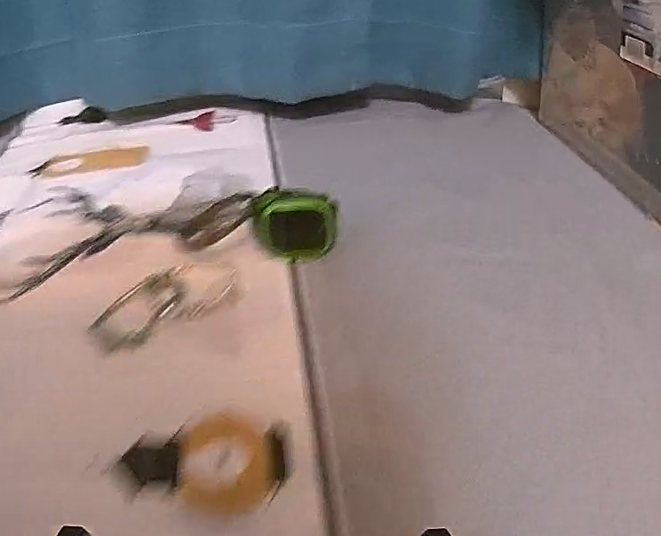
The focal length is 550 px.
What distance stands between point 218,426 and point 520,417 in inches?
5.99

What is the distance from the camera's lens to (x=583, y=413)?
265 millimetres

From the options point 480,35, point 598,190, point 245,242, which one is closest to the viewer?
point 245,242

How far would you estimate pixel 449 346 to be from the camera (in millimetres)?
303

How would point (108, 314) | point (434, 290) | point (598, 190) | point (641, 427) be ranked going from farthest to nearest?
point (598, 190)
point (434, 290)
point (108, 314)
point (641, 427)

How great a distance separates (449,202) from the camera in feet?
1.493

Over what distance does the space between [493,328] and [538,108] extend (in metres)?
0.536

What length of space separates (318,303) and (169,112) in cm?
43.7

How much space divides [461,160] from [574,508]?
39.2cm

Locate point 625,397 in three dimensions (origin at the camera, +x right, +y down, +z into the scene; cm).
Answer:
(17.2, 6.4, 27.7)

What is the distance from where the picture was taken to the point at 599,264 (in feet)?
1.288

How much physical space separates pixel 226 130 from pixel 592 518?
1.708ft

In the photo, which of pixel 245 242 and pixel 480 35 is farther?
pixel 480 35

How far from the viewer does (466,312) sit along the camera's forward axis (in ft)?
1.083

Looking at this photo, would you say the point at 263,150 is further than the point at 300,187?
Yes

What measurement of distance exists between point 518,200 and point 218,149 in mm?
292

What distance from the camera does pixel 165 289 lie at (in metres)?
0.335

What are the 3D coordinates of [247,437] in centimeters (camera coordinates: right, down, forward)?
(-3.8, 7.8, 24.1)

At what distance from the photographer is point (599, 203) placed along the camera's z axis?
48.5 centimetres

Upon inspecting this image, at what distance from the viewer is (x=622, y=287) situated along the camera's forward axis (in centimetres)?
36.9

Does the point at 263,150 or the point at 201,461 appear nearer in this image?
the point at 201,461

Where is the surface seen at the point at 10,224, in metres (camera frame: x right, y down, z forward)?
(-0.271, -0.049, 0.415)

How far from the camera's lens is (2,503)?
0.197 metres
